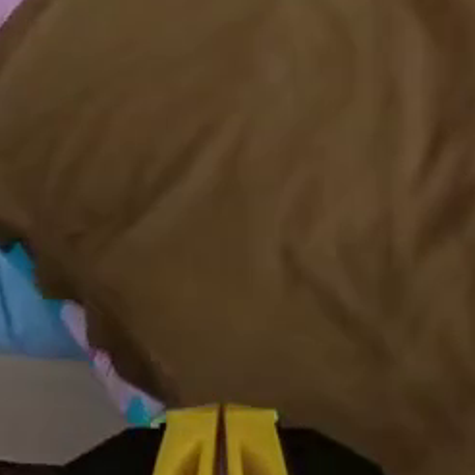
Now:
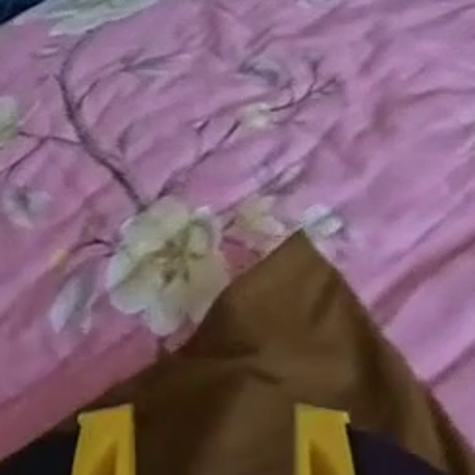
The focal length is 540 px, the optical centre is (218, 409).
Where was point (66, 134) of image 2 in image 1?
out of view
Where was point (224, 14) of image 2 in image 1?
out of view
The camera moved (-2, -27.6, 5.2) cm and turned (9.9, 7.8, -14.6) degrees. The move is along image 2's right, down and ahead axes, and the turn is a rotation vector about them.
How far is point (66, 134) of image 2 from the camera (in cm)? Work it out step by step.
In image 1: out of view, so can't triangulate
Estimated depth ≈ 36.2 cm
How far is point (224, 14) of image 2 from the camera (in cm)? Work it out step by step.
In image 1: out of view, so can't triangulate
Estimated depth ≈ 38.8 cm
